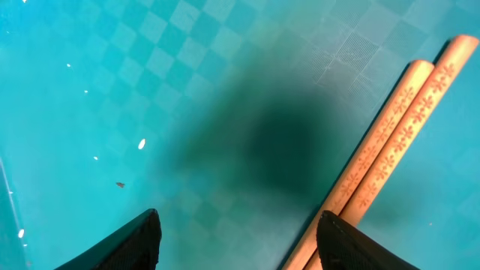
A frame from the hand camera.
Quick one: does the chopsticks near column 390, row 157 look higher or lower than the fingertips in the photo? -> higher
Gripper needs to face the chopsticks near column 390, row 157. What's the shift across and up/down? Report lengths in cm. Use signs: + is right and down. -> (6.3, -2.1)
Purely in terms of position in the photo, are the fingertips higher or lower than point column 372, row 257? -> higher
